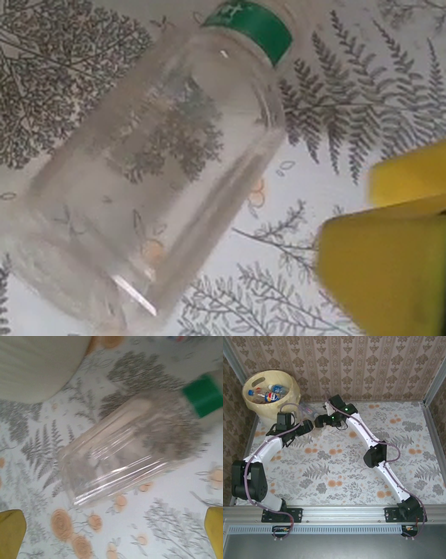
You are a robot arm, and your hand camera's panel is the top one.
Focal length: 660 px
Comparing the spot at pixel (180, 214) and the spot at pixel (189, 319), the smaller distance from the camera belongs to the spot at pixel (180, 214).
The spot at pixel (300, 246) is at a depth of 305 millimeters.
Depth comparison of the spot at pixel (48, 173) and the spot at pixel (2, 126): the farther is the spot at pixel (2, 126).
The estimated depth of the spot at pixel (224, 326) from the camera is 272 millimeters.
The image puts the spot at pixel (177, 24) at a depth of 296 millimeters.
